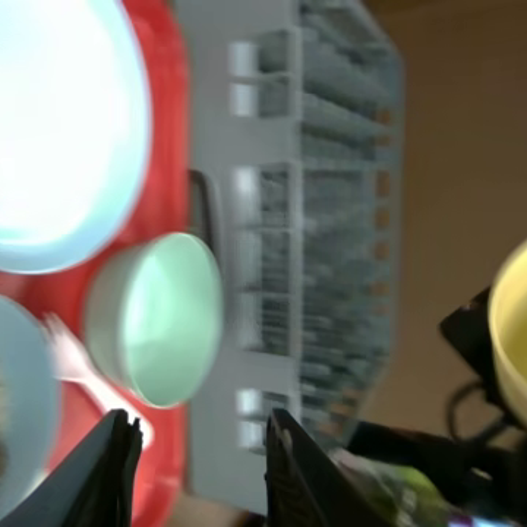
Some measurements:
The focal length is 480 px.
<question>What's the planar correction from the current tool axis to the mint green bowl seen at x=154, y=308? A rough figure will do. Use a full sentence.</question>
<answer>In the gripper's frame, pointing the fingers straight at the mint green bowl seen at x=154, y=308 calls for a shift of 4 cm to the left and 12 cm down.</answer>
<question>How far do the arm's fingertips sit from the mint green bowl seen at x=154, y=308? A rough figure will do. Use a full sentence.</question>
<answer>The separation between the fingertips and the mint green bowl seen at x=154, y=308 measures 28 cm.</answer>
